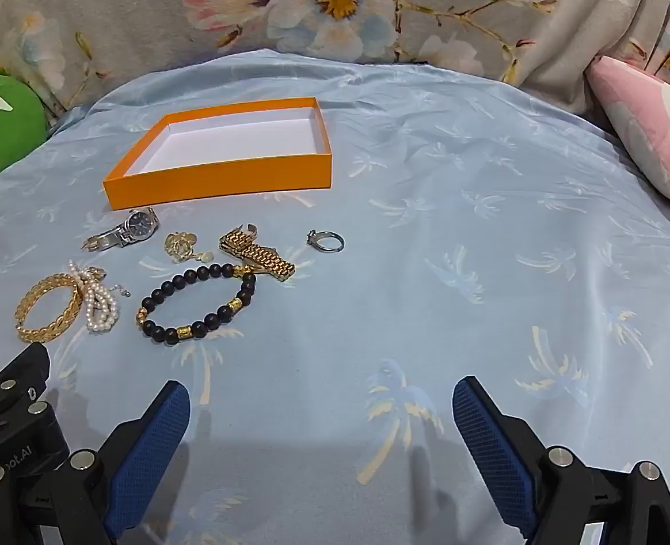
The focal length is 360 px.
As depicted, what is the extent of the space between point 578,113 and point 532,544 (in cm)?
77.2

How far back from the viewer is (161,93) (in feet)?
1.630

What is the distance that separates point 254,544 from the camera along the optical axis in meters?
0.100

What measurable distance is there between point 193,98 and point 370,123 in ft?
0.949

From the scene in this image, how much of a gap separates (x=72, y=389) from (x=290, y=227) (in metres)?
0.180

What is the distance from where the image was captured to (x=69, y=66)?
0.466 metres

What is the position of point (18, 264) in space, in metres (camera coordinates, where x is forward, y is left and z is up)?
(0.222, 0.279, 0.011)

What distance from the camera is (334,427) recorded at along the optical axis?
14.0cm

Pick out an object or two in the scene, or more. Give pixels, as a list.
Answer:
- dark bead bracelet (200,303)

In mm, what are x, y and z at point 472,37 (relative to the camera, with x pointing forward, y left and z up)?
(509, -252, 427)

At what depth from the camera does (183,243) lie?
23.4 cm

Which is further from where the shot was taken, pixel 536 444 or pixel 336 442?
pixel 336 442

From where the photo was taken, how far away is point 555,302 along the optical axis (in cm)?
19.6

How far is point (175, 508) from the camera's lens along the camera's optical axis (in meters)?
0.107

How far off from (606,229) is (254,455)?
1.157 ft

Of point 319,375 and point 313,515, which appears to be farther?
point 319,375

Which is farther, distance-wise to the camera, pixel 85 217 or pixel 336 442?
pixel 85 217

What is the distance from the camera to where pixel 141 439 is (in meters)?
0.074
